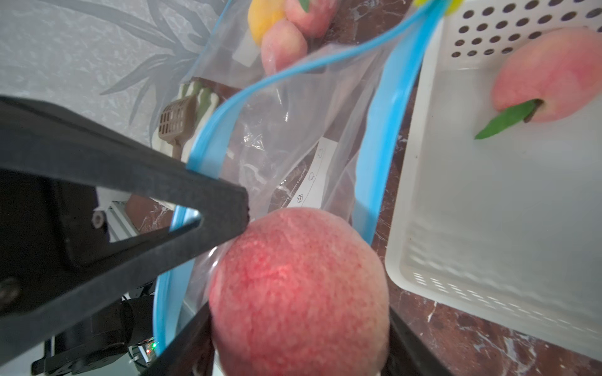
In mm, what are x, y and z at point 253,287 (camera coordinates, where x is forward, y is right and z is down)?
(67, -13, 29)

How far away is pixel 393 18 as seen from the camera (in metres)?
0.313

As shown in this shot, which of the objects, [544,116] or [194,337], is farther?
[544,116]

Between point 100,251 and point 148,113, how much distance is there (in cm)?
54.9

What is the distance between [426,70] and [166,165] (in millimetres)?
232

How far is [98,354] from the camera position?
255 millimetres

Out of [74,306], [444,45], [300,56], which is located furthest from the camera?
[300,56]

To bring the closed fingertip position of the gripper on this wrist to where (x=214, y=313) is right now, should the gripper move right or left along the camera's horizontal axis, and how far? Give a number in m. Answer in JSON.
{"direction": "left", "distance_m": 0.028}

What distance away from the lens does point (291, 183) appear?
0.953ft

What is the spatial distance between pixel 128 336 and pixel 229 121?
0.371 metres

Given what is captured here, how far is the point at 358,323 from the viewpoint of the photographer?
65mm

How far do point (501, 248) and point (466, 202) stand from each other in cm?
5.0

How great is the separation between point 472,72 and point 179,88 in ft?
1.789

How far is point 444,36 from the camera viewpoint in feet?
0.742

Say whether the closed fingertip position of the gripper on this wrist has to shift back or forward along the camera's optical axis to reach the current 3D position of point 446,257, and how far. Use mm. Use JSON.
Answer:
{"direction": "forward", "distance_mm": 132}

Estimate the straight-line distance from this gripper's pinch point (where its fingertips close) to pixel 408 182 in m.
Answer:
0.144

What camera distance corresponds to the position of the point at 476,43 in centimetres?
22.8

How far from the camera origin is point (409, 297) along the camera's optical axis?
234 mm

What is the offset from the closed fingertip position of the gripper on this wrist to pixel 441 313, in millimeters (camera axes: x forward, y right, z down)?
(124, 153, 69)

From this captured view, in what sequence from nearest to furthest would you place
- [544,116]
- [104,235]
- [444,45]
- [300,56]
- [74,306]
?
1. [74,306]
2. [104,235]
3. [544,116]
4. [444,45]
5. [300,56]

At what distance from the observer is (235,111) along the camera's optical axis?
0.074 metres

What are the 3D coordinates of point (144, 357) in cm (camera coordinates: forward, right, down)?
(32.0, -22.7, 23.8)

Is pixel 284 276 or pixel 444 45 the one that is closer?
pixel 284 276

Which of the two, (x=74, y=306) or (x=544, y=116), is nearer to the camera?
(x=74, y=306)

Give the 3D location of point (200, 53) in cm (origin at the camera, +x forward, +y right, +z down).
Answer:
(54.2, -24.1, -32.6)

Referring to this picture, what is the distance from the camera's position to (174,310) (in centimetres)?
8.4

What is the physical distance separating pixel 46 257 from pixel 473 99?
0.357 metres
